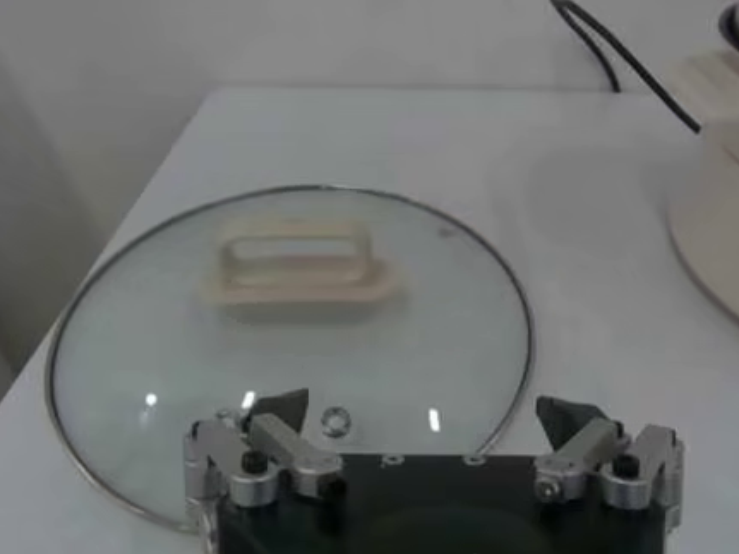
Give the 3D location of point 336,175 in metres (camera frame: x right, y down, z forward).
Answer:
(-0.027, -0.086, 0.484)

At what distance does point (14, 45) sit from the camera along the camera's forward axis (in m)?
0.61

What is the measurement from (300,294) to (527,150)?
0.979 feet

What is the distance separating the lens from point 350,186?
1.545 feet

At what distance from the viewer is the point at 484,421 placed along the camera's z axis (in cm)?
29.1

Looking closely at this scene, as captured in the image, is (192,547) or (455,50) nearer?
(192,547)

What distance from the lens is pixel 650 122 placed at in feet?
1.84

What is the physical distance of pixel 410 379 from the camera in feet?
1.01

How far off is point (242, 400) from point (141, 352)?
71 millimetres

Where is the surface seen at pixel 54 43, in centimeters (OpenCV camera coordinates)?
(-33.7, -24.9, 61.0)

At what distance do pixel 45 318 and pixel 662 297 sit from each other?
0.85 metres

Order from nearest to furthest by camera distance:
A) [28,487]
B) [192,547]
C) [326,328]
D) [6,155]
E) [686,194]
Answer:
[192,547] → [28,487] → [326,328] → [686,194] → [6,155]

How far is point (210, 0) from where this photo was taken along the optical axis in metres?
0.58

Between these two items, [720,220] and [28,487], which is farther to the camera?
[720,220]

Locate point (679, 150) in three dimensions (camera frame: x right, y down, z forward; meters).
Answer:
(0.294, -0.120, 0.516)

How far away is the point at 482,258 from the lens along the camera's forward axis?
1.279 feet

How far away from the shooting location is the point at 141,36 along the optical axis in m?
0.60

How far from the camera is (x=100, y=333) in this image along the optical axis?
1.101ft

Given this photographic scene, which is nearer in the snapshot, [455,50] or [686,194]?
[686,194]

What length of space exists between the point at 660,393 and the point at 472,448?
116 millimetres

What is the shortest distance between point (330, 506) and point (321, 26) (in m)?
0.55

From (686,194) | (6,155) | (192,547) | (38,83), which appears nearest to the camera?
(192,547)

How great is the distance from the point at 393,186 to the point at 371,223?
6.7cm
